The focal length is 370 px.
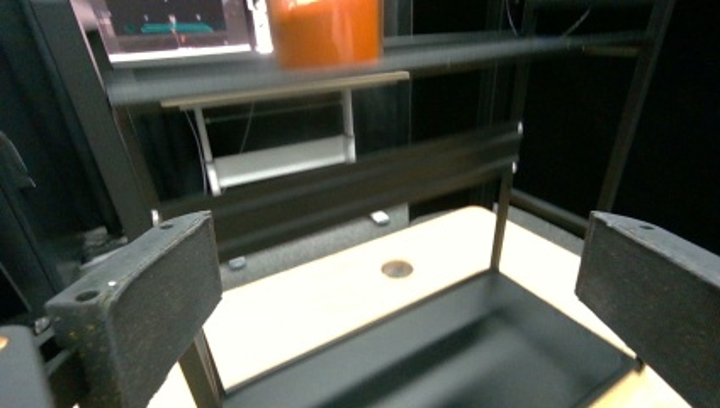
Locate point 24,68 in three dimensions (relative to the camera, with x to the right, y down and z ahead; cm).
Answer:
(-148.4, -60.0, 162.3)

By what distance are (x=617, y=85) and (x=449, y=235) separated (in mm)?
869

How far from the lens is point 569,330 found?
1.149 ft

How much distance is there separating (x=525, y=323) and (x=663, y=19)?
0.923ft

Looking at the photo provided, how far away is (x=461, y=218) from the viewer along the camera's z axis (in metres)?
0.563

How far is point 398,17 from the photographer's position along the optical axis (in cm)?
215.4

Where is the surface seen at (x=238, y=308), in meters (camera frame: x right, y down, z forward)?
(-0.132, 0.113, 0.402)

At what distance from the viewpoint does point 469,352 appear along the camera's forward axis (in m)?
0.335

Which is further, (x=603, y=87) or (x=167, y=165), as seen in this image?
(x=167, y=165)

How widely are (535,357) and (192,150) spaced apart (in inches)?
83.17

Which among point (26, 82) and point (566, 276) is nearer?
point (566, 276)

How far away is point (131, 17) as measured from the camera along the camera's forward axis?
1589 millimetres

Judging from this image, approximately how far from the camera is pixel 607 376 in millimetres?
307

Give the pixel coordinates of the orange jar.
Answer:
(325, 28)

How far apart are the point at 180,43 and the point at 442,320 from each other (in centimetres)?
185.4

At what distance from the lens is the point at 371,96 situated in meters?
2.023

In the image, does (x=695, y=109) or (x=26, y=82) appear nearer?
(x=695, y=109)

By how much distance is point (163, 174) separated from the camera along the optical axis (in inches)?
80.56
